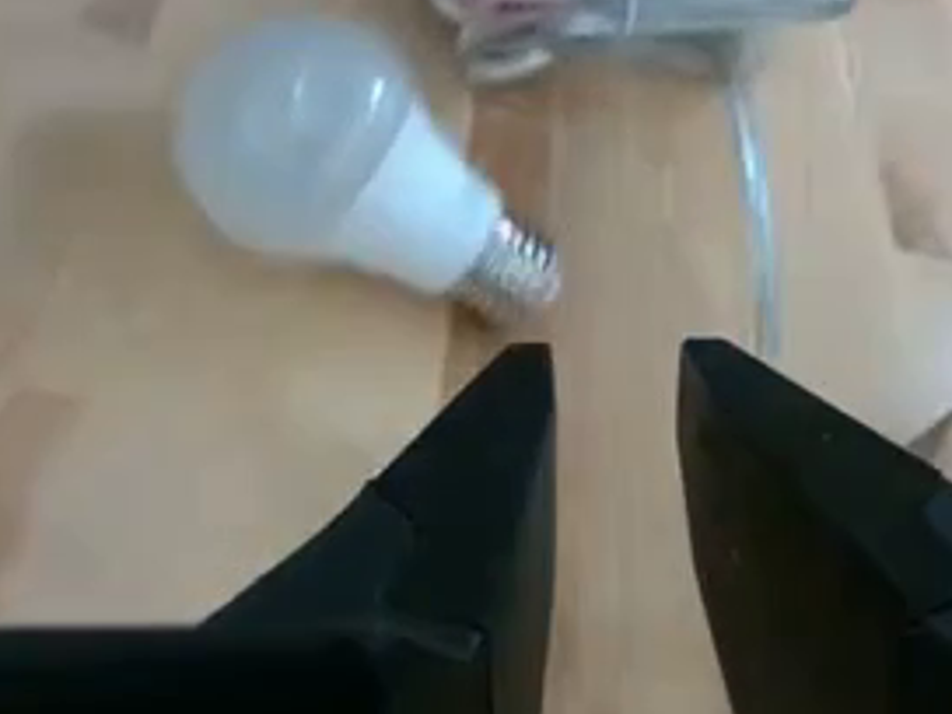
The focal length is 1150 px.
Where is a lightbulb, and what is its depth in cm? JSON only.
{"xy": [327, 180], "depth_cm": 25.5}
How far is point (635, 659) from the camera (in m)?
0.25
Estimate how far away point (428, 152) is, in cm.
26.5
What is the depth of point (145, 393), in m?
0.25
